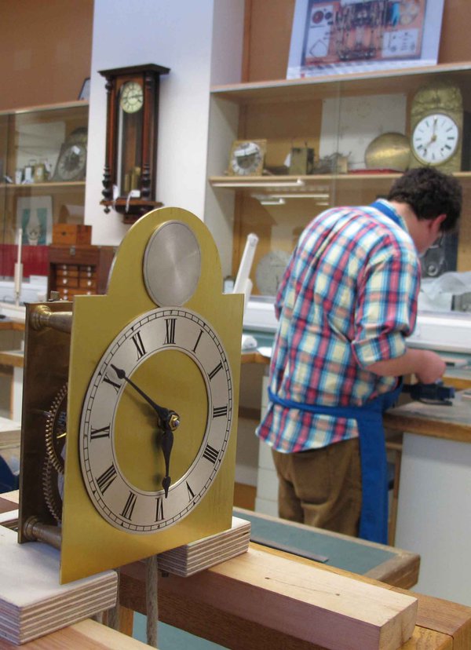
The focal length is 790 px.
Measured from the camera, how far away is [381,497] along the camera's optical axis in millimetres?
2049

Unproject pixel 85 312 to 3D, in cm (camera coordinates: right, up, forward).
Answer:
(-9, 1, 49)

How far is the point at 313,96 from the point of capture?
462cm

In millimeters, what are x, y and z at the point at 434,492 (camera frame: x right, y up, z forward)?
(536, -451, 2123)

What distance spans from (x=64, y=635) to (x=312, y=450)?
162cm

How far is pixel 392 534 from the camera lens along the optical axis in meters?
2.42

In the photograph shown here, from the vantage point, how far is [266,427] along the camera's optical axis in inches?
85.2

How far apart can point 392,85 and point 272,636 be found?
4.10m

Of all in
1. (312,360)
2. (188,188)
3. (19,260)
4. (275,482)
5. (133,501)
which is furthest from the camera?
(188,188)

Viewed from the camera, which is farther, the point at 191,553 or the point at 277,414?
the point at 277,414

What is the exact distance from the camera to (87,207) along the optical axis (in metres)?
5.41

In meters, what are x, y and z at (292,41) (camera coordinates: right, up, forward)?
(0.34, 1.71, 4.76)

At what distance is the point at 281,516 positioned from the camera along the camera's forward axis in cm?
227

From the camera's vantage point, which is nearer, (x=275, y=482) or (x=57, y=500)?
(x=57, y=500)

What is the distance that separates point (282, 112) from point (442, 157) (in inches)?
45.1

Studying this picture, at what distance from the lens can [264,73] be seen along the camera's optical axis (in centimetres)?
508

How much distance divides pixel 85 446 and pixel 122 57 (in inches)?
199

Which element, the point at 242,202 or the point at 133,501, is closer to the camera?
the point at 133,501

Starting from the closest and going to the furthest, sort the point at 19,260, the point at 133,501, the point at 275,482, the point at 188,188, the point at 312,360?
the point at 133,501 < the point at 312,360 < the point at 275,482 < the point at 19,260 < the point at 188,188

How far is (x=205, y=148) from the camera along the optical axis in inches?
189

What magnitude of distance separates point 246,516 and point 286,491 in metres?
1.15

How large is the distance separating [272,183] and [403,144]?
0.83 meters

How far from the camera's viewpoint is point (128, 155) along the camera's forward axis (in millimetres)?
5105
